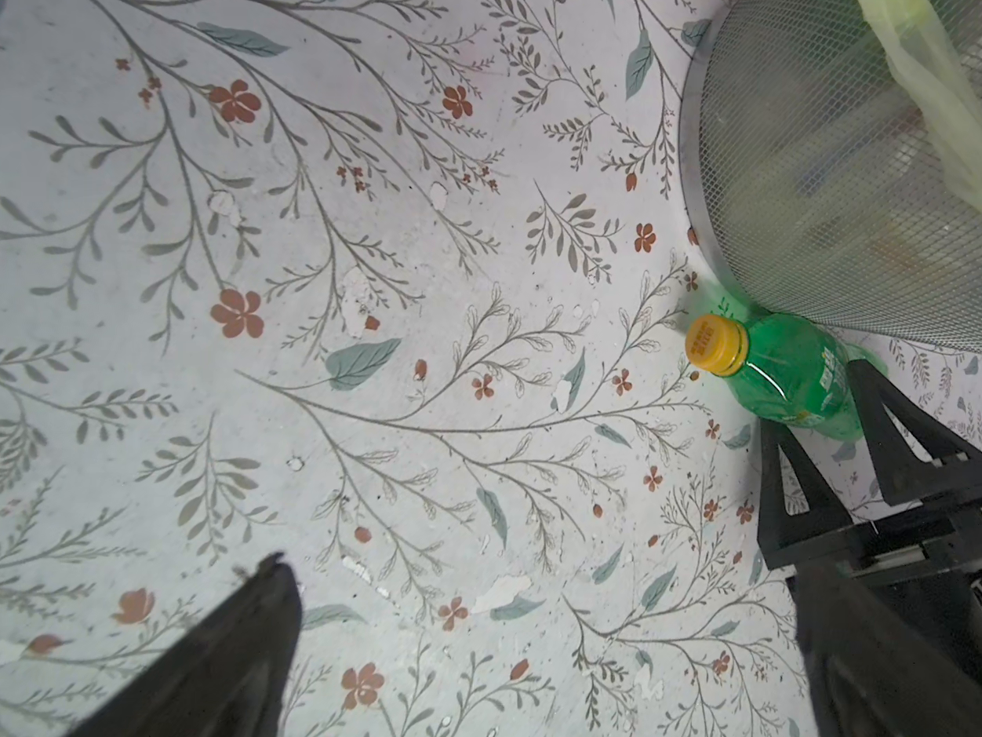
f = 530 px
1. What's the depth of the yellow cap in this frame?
28.0 cm
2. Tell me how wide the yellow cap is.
3.3 cm
